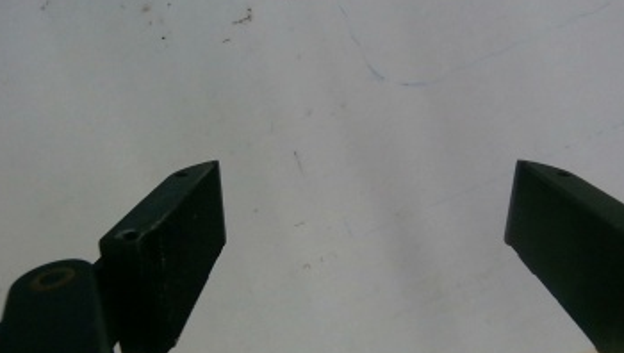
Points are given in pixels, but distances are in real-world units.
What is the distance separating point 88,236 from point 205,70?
0.134 metres

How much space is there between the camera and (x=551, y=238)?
8.4cm

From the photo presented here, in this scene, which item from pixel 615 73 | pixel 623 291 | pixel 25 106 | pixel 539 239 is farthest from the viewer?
pixel 25 106

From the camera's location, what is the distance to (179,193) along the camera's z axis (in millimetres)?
83

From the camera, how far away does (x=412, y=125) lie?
0.240 meters

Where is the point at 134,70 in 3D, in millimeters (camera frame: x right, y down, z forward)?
(-115, -69, 253)

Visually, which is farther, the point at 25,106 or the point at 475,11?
the point at 25,106

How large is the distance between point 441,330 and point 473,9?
0.668 ft

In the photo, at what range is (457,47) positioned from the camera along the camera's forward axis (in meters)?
0.235

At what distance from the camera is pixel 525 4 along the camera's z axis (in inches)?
9.04

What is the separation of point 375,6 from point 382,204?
0.125m

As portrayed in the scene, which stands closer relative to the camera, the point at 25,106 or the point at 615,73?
the point at 615,73

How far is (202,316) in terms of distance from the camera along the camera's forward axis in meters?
0.260

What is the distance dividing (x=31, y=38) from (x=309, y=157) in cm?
19.9

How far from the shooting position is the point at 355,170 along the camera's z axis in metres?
0.245

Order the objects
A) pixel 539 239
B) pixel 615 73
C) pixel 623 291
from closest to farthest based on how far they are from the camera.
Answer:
pixel 623 291, pixel 539 239, pixel 615 73

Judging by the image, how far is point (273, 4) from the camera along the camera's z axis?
243 millimetres

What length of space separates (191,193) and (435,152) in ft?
0.616

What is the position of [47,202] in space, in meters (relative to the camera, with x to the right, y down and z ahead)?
(-0.175, 0.017, 0.264)

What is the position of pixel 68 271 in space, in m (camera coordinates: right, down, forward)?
(-0.041, 0.016, 0.068)

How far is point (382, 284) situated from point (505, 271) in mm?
78

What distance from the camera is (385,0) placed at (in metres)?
0.237

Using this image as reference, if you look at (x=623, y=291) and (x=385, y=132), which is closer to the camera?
(x=623, y=291)
